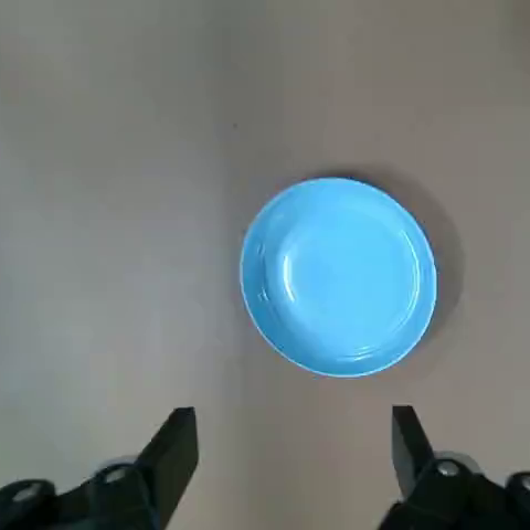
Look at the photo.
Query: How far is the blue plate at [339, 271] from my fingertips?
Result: 272 mm
